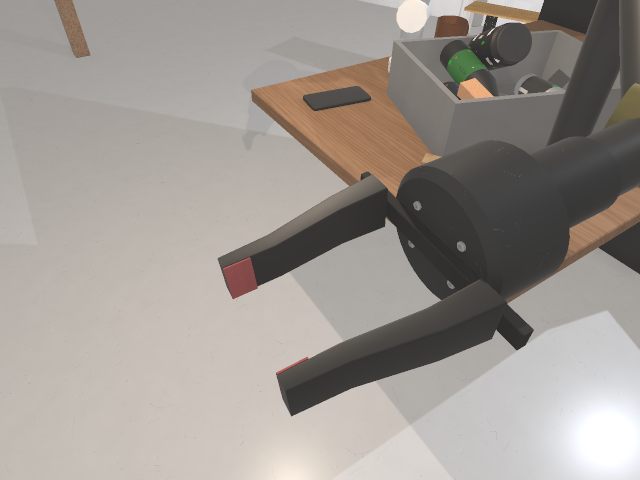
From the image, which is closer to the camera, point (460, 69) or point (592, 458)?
point (460, 69)

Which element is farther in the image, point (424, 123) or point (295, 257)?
point (424, 123)

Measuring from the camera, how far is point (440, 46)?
3.118ft

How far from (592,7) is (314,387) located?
62.11 inches

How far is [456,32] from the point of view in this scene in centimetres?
112.5

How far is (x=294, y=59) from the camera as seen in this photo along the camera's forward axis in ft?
9.15

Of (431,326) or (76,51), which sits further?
(76,51)

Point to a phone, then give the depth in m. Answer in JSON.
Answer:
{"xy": [336, 98], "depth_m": 0.975}

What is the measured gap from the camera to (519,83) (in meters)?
0.91

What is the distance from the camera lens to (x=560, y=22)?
54.85 inches

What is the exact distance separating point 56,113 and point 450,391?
2.24 meters

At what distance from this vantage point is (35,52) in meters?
2.81

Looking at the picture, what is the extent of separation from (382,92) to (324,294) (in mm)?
642

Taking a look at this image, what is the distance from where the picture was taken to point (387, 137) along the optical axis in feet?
2.85

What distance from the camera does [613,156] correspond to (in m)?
0.24

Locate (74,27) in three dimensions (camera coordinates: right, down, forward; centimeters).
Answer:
(-148.3, -128.4, 264.8)

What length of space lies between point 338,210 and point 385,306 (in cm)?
115.6

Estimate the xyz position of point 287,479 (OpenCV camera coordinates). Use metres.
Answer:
(-0.073, 0.539, 0.986)
